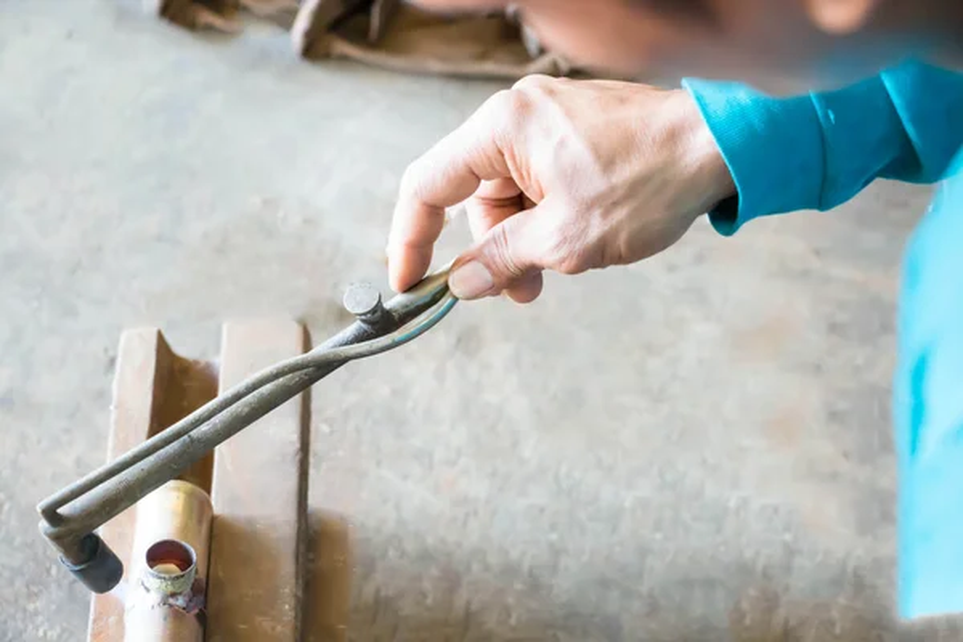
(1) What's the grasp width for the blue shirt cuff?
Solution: 0.075m
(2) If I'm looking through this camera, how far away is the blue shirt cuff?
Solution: 0.810m
